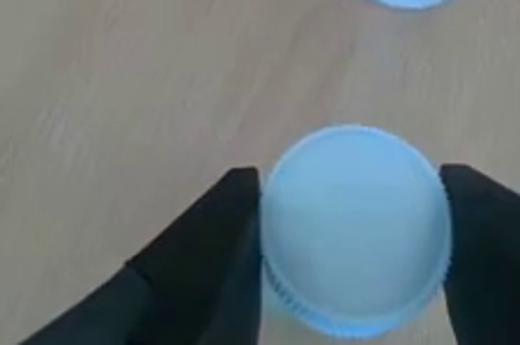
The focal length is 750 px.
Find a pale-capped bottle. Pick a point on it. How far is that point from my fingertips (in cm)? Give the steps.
Where the fingertips would meet: pixel (358, 205), depth: about 10.9 cm
Pale-capped bottle: pixel (353, 231), depth: about 9.7 cm
Ahead = object depth - fingertip depth = 9.7 - 10.9 = -1.2 cm
Right of the fingertips: about -0.2 cm
Down from the fingertips: about 0.1 cm
Straight-line distance = sqrt(ahead^2 + right^2 + down^2) = sqrt((-1.2)^2 + (-0.2)^2 + 0.1^2) = 1.2 cm
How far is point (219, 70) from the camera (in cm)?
16.5
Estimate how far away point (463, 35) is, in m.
0.17
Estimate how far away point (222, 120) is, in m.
0.16
